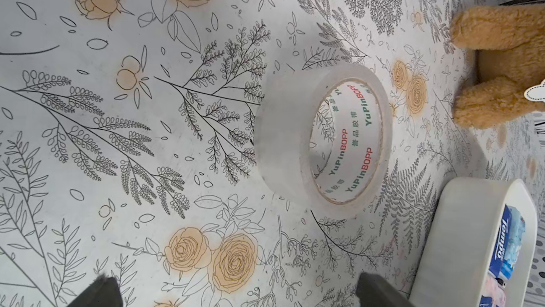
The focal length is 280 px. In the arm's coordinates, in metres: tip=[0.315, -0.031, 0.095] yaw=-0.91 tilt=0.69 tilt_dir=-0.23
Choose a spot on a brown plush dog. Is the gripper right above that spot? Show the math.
Brown plush dog: at (544, 46)
Going straight down, the gripper lands at: (153, 210)
Error right in the picture: about 0.392 m
Error up in the picture: about 0.117 m
Picture right, in the arm's axes = (cos(yaw), sin(yaw)) = (cos(-0.91), sin(-0.91)) = (0.614, -0.790)
Picture up, in the arm's axes = (-sin(yaw), cos(yaw)) = (0.790, 0.614)
Move = error right * picture right + error up * picture up = 0.392 * (0.614, -0.790) + 0.117 * (0.790, 0.614) = (0.333, -0.238) m
Target = tip + move = (0.315, -0.031) + (0.333, -0.238) = (0.648, -0.269) m
Length of the move = sqrt(0.333^2 + (-0.238)^2) = 0.409 m
Lined up (within 0.02 m)? 0.409 >= 0.02, so no
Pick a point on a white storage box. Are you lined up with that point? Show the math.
White storage box: at (457, 244)
Going straight down, the gripper lands at: (153, 210)
Error right in the picture: about 0.330 m
Error up in the picture: about -0.087 m
Picture right, in the arm's axes = (cos(yaw), sin(yaw)) = (cos(-0.91), sin(-0.91)) = (0.614, -0.790)
Picture up, in the arm's axes = (-sin(yaw), cos(yaw)) = (0.790, 0.614)
Move = error right * picture right + error up * picture up = 0.330 * (0.614, -0.790) + (-0.087) * (0.790, 0.614) = (0.134, -0.314) m
Target = tip + move = (0.315, -0.031) + (0.134, -0.314) = (0.449, -0.345) m
Length of the move = sqrt(0.134^2 + (-0.314)^2) = 0.341 m
Lined up (within 0.02 m)? 0.341 >= 0.02, so no
